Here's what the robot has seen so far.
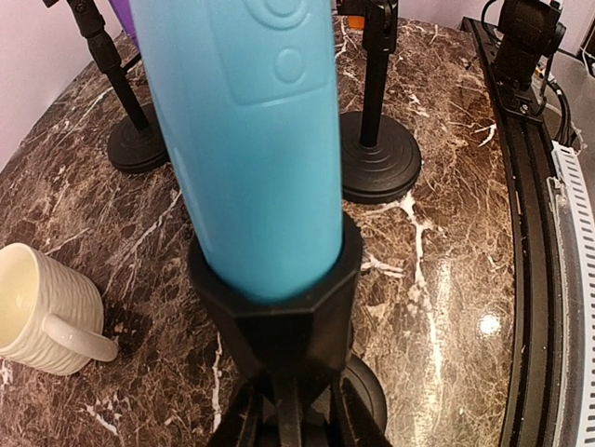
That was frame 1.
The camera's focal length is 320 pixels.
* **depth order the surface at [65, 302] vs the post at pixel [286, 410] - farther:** the surface at [65, 302]
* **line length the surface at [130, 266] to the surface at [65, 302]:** 8 centimeters
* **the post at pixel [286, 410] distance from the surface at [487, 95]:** 45 centimeters
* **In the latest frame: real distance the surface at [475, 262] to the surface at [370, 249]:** 10 centimeters
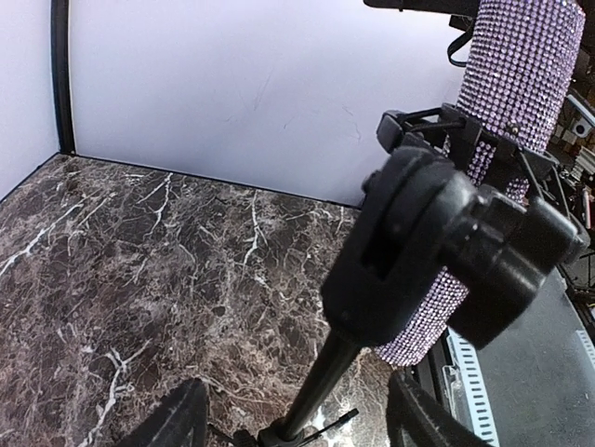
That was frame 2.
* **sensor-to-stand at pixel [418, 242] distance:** 6 centimeters
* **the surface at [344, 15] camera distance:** 47 centimeters
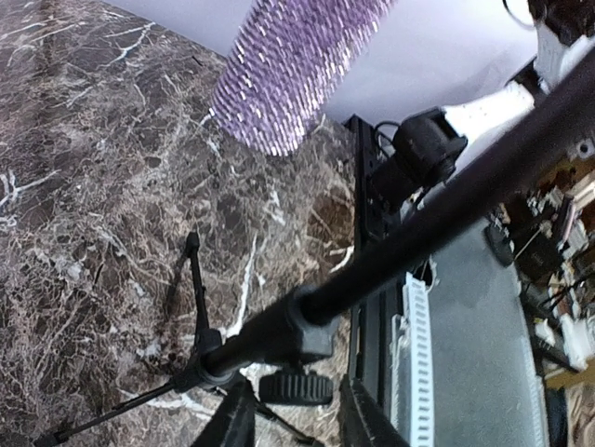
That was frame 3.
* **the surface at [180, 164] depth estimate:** 30 centimeters
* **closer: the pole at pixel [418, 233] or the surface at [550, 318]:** the pole at pixel [418, 233]
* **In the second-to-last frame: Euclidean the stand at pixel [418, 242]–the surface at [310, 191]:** 63 centimeters
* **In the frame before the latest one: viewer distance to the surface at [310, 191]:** 69 centimeters
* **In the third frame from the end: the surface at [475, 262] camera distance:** 25 centimeters
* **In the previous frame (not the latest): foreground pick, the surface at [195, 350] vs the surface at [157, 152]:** the surface at [195, 350]
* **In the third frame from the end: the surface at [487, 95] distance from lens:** 35 centimeters
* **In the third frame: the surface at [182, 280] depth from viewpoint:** 24 centimeters
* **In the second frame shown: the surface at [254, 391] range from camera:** 31 centimeters
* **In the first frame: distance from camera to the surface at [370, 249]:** 26 centimeters
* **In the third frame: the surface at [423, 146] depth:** 35 centimeters
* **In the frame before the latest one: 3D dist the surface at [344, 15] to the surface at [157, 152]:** 48 centimeters
